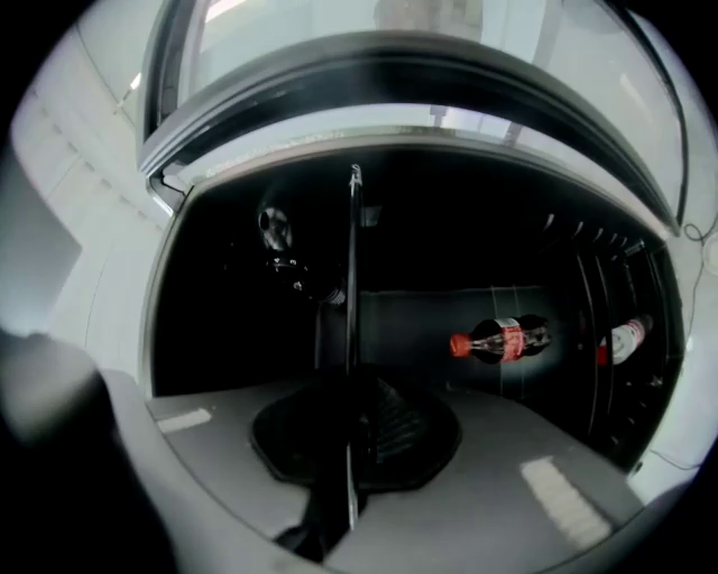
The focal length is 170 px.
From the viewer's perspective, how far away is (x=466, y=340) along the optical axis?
7.71 inches
